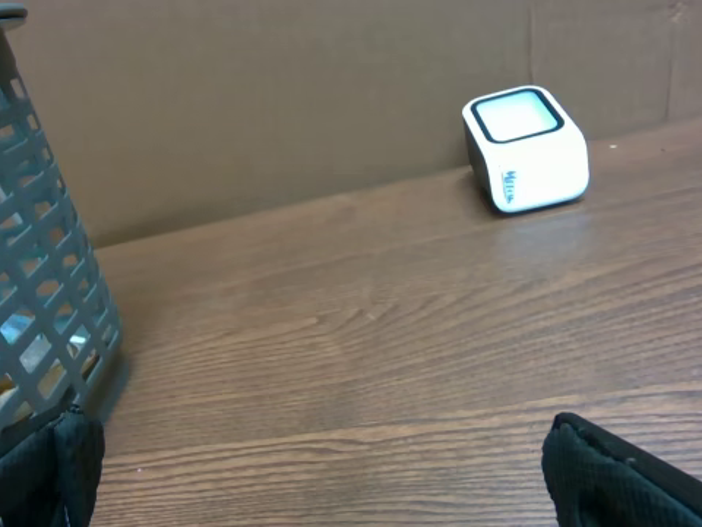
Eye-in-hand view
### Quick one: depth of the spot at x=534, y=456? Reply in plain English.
It's 10.3 inches away.

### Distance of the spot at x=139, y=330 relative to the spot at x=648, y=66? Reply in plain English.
roughly 24.3 inches

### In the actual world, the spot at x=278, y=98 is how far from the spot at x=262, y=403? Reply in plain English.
15.1 inches or so.

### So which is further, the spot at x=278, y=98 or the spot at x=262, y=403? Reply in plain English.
The spot at x=278, y=98 lies farther out.

